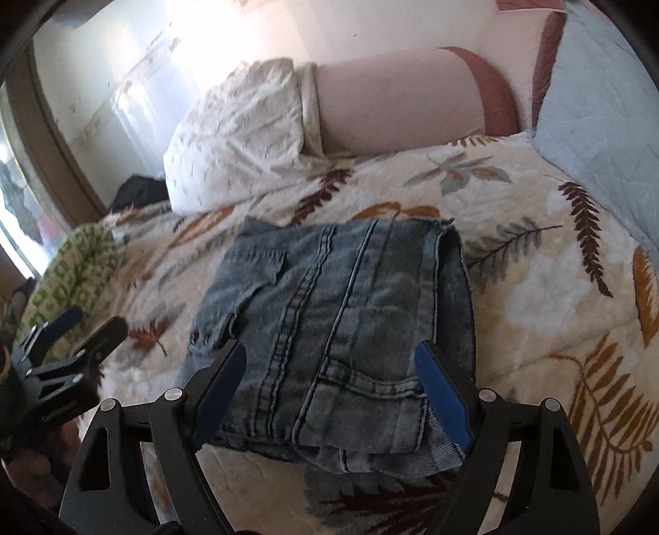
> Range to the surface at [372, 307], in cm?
about 16.2 centimetres
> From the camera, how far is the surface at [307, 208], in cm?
about 36.6 centimetres
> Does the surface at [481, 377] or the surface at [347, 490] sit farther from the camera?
the surface at [481, 377]
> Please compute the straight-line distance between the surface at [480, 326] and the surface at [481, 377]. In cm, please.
about 4.3 centimetres
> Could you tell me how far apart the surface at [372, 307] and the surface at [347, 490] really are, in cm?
about 12.7 centimetres
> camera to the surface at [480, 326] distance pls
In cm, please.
about 16.9 centimetres
